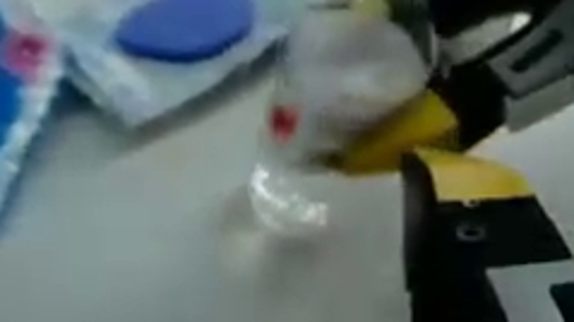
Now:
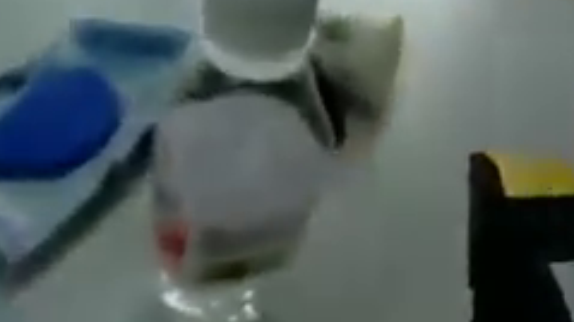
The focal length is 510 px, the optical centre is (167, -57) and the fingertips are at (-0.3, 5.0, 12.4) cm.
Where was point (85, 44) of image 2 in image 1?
out of view
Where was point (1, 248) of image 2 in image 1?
[122, 112]
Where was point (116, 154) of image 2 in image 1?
[241, 58]
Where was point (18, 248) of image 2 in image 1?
[137, 115]
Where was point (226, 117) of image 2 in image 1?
[353, 31]
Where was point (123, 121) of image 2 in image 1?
[253, 30]
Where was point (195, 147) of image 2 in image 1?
[319, 54]
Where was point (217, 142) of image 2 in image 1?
[340, 52]
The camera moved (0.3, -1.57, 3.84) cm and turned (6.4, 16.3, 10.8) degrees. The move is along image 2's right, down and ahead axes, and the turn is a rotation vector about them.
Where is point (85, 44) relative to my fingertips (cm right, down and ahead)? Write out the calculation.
Same point in image 1: out of view, so can't triangulate
Estimated depth ≈ 38.4 cm
Right of the camera ≈ -6.4 cm
Down from the camera ≈ 7.8 cm
From the fingertips = (right, down, depth) - fingertips = (-6.4, 7.8, 38.4) - (-0.3, 5.0, 12.4) = (-6.1, 2.8, 26.0) cm
Would closing now pinch that exact spot? no
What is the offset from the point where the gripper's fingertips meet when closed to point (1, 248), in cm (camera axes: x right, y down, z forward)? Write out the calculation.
Same point in image 1: (122, 112)
Lens distortion: too large to triangulate
Estimated depth ≈ 20.2 cm
Right of the camera ≈ -8.0 cm
Down from the camera ≈ 14.5 cm
From the fingertips = (right, down, depth) - fingertips = (-8.0, 14.5, 20.2) - (-0.3, 5.0, 12.4) = (-7.7, 9.5, 7.8) cm
Would closing now pinch that exact spot? no
